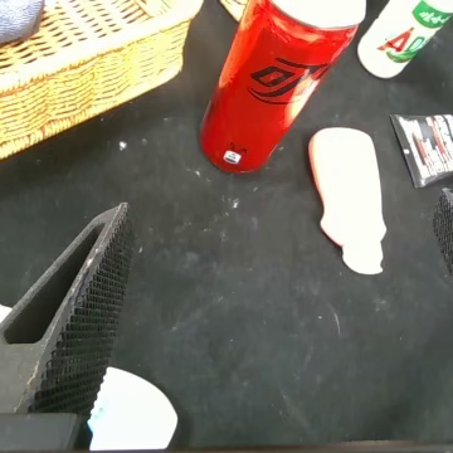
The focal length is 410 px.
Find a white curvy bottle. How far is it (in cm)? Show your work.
Position in the image: (341, 145)
Opposite edges: (338, 128), (362, 273)
Size in pixels = sqrt((362 - 338)^2 + (273 - 128)^2) = 147 px
Physical size: about 11.6 cm
Depth = focal length * physical size / size in pixels = 410 * 11.6 / 147 = 32.4 cm
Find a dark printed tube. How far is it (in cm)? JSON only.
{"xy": [451, 142], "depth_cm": 37.3}
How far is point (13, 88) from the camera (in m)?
0.210
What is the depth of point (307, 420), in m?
0.258
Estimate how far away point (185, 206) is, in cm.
28.4
